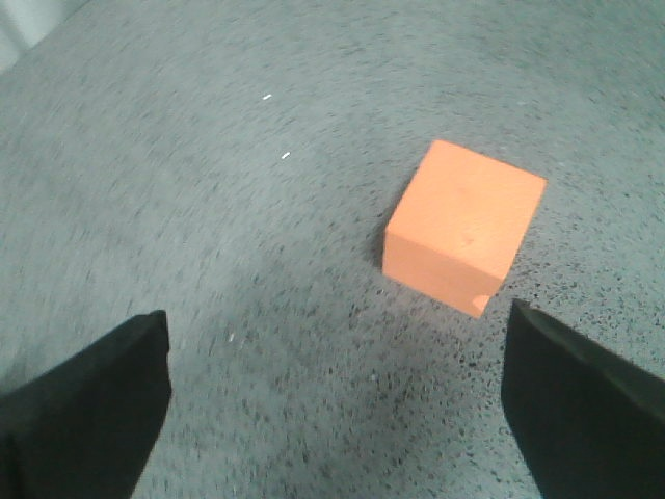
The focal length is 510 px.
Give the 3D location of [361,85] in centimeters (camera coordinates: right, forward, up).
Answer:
(2.0, 36.9, 10.2)

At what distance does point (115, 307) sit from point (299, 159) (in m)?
0.15

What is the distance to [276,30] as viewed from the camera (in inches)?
15.74

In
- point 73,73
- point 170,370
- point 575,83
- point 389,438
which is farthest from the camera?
point 73,73

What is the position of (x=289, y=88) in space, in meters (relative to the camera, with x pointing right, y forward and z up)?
(-0.032, 0.373, 0.101)

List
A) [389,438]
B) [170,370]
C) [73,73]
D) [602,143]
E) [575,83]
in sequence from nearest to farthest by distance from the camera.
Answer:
[389,438] < [170,370] < [602,143] < [575,83] < [73,73]

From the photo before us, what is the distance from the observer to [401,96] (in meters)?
0.36

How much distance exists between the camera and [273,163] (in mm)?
346

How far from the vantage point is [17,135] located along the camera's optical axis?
1.229 feet

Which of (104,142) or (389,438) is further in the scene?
(104,142)

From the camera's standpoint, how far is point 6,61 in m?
0.40

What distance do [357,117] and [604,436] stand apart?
0.30m

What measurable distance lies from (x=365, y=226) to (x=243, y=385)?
11.8 centimetres

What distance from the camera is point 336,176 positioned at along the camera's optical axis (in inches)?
13.27

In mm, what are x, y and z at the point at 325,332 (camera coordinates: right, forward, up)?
(-4, 292, -61)

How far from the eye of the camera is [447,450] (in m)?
0.26

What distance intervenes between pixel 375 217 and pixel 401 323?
6.9 cm

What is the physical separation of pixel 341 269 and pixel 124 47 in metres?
0.26

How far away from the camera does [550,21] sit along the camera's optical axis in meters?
0.38

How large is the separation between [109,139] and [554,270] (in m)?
0.31

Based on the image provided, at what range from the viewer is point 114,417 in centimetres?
8.2

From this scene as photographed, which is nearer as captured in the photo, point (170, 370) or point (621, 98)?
point (170, 370)

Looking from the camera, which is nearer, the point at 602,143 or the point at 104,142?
the point at 602,143
